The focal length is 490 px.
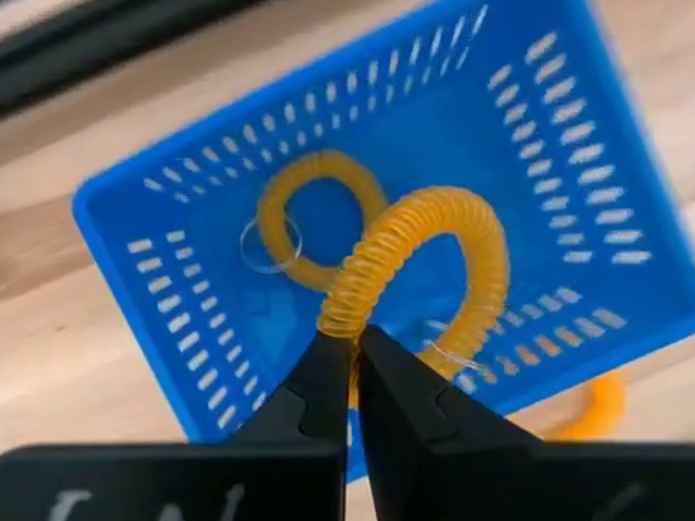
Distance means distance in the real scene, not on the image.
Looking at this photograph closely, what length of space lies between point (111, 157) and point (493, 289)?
15.3 cm

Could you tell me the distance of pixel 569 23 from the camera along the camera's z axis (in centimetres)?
13.6

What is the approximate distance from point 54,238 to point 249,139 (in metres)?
0.10

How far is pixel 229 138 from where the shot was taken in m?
0.14

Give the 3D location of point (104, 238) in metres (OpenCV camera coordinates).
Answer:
(-0.070, -0.006, 0.135)

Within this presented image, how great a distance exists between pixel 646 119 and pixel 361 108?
0.11 meters

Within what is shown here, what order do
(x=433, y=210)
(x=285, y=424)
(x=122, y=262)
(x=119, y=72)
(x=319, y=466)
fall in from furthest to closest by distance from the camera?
1. (x=119, y=72)
2. (x=122, y=262)
3. (x=433, y=210)
4. (x=285, y=424)
5. (x=319, y=466)

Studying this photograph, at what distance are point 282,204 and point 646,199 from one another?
0.12 m

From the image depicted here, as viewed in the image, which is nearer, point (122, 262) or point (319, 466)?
point (319, 466)

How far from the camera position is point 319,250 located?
0.623 ft

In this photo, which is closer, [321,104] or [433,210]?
[433,210]

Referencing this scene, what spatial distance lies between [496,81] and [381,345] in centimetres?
12.7

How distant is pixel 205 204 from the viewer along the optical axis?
0.600 ft

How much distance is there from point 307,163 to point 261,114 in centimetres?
4.3

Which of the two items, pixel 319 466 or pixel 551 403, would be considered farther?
pixel 551 403

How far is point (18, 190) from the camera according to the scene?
0.610ft

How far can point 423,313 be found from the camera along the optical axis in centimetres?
19.4

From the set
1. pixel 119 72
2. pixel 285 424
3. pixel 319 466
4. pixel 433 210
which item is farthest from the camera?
pixel 119 72

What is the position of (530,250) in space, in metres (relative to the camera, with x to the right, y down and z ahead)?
(0.070, -0.004, 0.192)

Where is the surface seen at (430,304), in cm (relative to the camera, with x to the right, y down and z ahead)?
(3.2, 1.7, 19.4)

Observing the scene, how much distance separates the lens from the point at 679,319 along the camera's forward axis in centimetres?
14.2

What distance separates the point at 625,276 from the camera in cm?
16.1

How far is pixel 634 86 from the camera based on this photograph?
0.19 m
